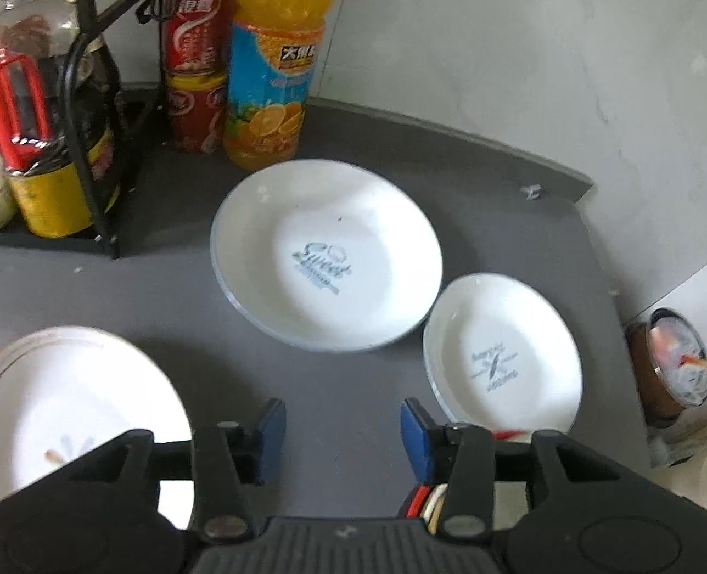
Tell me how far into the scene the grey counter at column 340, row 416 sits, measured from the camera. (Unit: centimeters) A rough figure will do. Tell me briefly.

31 cm.

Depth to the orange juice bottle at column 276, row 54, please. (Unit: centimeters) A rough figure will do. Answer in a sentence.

I'd estimate 30 cm.

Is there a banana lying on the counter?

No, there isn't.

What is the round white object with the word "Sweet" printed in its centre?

A plate or shallow bowl

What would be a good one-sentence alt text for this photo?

A two-fingered black gripper hovers over a grey counter with white dishes, with drinks and a black rack at the back.

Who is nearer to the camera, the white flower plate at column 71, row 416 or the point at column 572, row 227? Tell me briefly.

Should be the white flower plate at column 71, row 416.

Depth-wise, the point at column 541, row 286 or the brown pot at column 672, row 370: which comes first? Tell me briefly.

Looks like the point at column 541, row 286.

